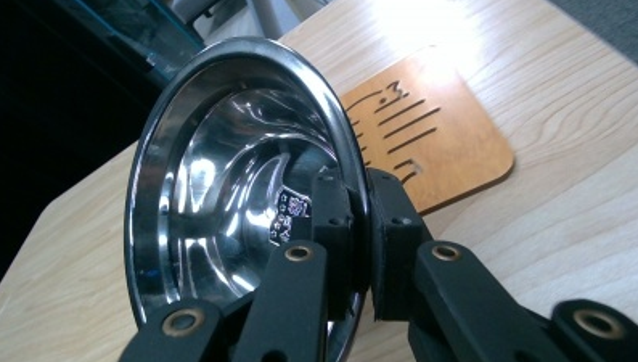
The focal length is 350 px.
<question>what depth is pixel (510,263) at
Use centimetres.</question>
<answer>15.8 cm.</answer>
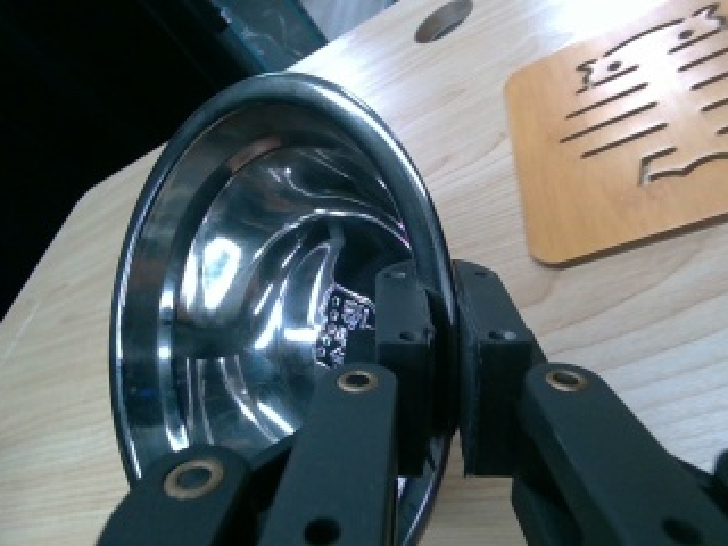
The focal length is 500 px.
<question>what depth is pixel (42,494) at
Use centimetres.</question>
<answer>31.8 cm.</answer>
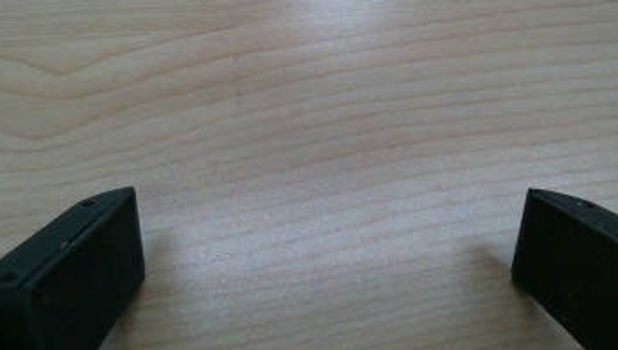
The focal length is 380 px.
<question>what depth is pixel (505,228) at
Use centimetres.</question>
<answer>10.5 cm.</answer>
